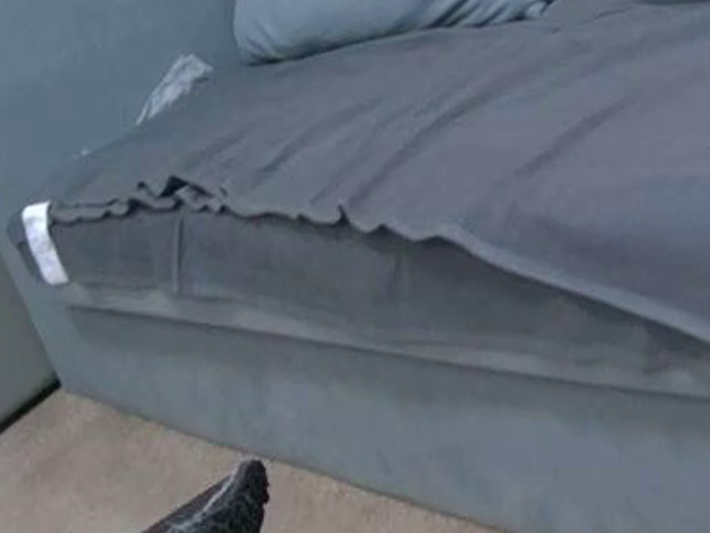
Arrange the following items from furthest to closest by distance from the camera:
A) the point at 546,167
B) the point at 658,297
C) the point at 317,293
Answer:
the point at 317,293
the point at 546,167
the point at 658,297

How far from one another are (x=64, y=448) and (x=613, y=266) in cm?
100.4

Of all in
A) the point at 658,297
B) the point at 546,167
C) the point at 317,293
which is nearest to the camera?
the point at 658,297

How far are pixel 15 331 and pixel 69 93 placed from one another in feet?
0.99

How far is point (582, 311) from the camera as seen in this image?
2.118ft

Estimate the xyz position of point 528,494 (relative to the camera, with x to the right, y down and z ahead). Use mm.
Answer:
(164, 163, 826)

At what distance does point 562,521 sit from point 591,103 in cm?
29.1

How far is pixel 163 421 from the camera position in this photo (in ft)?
4.44

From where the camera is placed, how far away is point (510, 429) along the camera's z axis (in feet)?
2.63

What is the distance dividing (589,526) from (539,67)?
1.196 ft

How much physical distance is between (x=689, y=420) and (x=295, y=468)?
0.60 metres

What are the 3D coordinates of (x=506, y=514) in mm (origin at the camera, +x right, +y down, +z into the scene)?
(150, 186, 866)

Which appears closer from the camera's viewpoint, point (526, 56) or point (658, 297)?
point (658, 297)

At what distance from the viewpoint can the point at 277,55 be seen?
1.44 m

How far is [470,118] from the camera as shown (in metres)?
0.88

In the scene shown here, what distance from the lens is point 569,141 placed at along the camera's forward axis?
731mm

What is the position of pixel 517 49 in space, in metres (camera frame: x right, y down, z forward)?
(0.183, -0.181, 1.003)

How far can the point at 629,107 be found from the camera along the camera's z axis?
74.6 centimetres

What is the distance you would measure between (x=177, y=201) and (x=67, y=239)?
0.905 ft

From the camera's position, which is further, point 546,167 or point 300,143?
point 300,143

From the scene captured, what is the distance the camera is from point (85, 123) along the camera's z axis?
147.9 centimetres

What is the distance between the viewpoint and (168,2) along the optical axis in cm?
157.1

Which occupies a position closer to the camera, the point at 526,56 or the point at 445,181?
the point at 445,181
